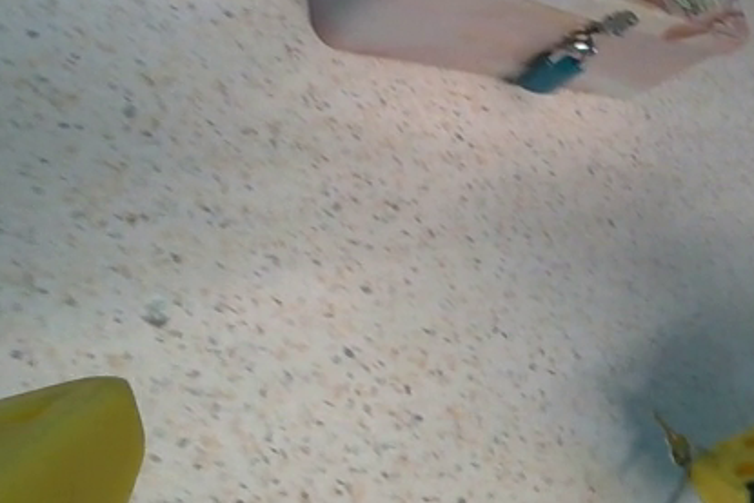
[request] Swinging the camera to the left, is the padlock @ (562, 60) lost from view later or earlier than the middle of the current shot?
1: earlier
2: later
[reply] 1
[request] If the left side of the image is trimmed away right up to the gripper, is the padlock @ (562, 60) removed?
1: no
2: yes
[reply] 1
